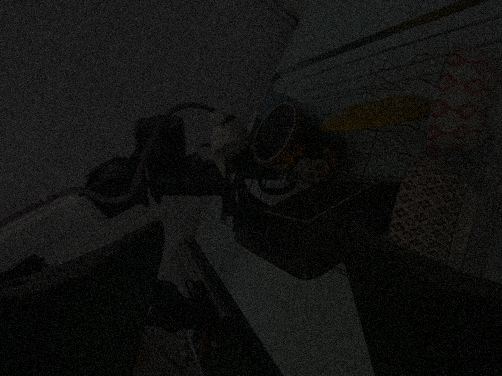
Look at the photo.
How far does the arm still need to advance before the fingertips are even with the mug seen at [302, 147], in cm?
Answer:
22.8
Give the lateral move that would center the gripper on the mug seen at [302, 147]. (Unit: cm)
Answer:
right by 7.5
